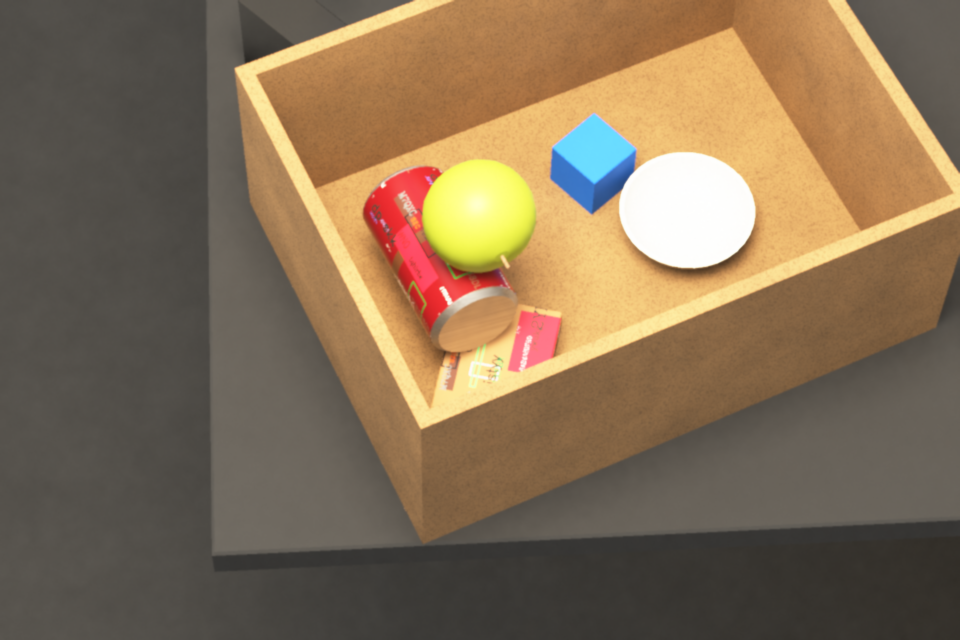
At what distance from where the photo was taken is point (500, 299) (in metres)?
1.85

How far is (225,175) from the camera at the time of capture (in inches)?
78.41

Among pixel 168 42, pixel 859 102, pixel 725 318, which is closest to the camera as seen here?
pixel 725 318

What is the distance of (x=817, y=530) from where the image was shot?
1.86 m

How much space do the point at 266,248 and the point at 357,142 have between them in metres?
0.10

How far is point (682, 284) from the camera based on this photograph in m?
1.95

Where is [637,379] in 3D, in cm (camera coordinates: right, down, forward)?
(10.3, 3.9, 178.3)

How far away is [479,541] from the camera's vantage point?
6.070 ft

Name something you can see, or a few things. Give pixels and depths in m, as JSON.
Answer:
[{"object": "bowl", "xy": [687, 210], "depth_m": 1.973}]

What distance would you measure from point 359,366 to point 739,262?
1.013ft

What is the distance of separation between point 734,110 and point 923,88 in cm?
14.4

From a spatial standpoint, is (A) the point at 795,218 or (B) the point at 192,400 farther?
(B) the point at 192,400

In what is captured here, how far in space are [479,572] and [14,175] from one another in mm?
684

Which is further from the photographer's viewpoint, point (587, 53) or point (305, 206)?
point (587, 53)

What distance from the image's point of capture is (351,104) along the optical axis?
1912 mm

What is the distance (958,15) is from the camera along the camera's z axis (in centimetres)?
207.0

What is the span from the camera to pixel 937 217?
70.19 inches

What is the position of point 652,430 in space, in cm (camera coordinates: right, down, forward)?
(11.8, 7.5, 186.2)
